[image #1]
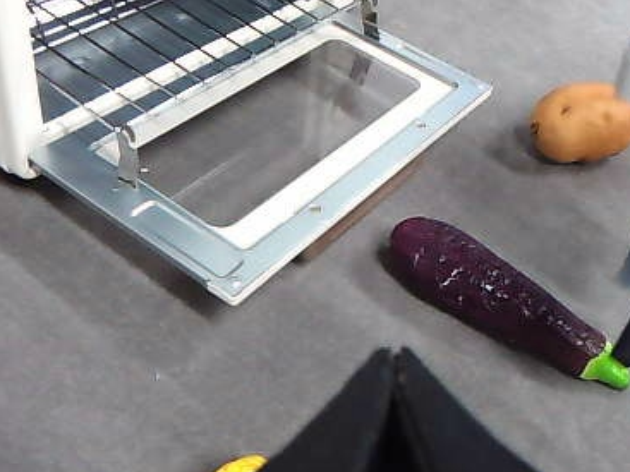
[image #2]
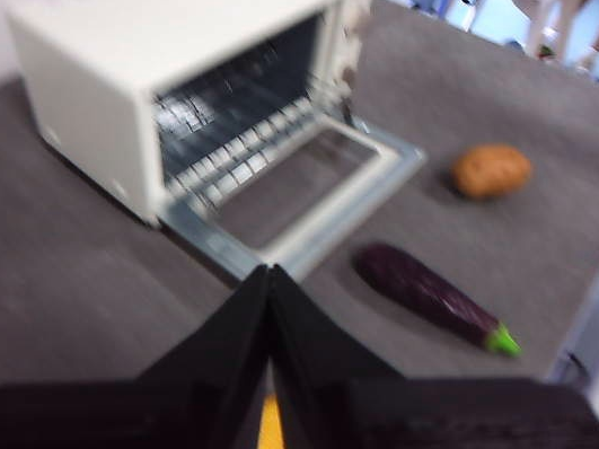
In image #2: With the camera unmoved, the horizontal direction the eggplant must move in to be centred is left.
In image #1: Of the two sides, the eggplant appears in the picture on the right.
